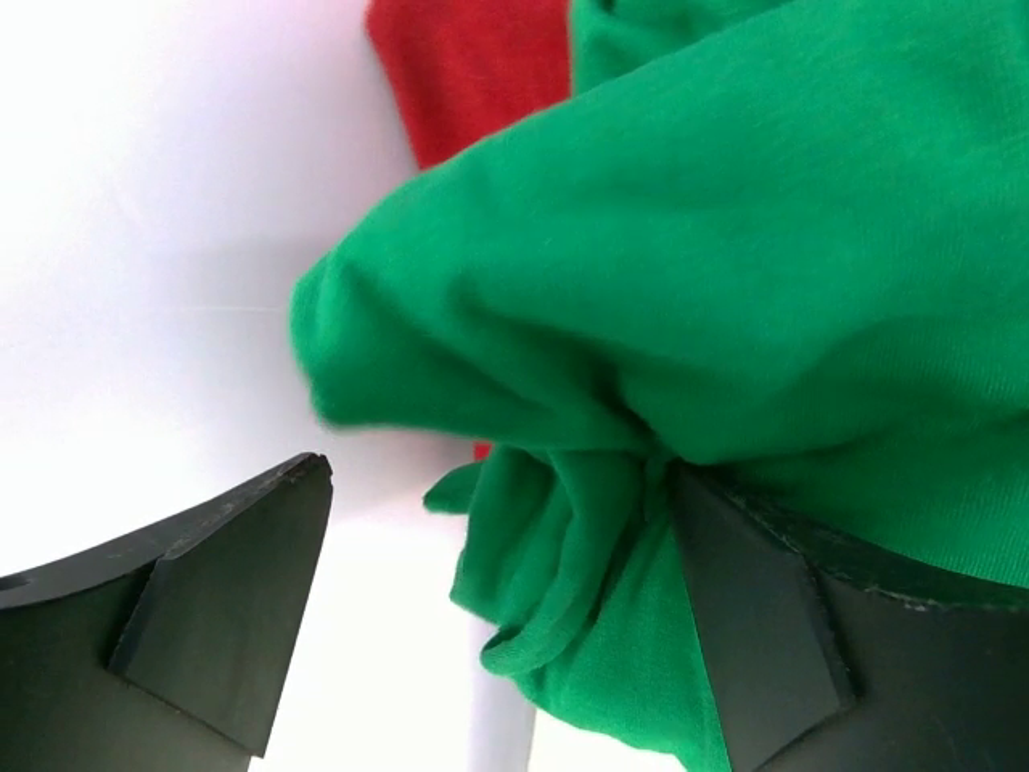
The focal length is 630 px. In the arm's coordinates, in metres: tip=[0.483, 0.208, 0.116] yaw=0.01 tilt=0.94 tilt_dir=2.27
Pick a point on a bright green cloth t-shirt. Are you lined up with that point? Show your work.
Bright green cloth t-shirt: at (745, 261)
Where the gripper would land if lowered vertically: (494, 463)
Offset right in the picture ≈ 0.066 m
Offset up in the picture ≈ 0.047 m
Picture right, in the arm's axes = (cos(yaw), sin(yaw)) = (cos(0.01), sin(0.01)) = (1.000, 0.010)
Picture up, in the arm's axes = (-sin(yaw), cos(yaw)) = (-0.010, 1.000)
Move = offset right × picture right + offset up × picture up = 0.066 × (1.000, 0.010) + 0.047 × (-0.010, 1.000) = (0.066, 0.048) m
Goal = tip + move = (0.483, 0.208) + (0.066, 0.048) = (0.549, 0.256) m
Distance to move = √(0.066² + 0.048²) = 0.082 m
Lined up (within 0.02 m)? 0.082 ≥ 0.02, so no
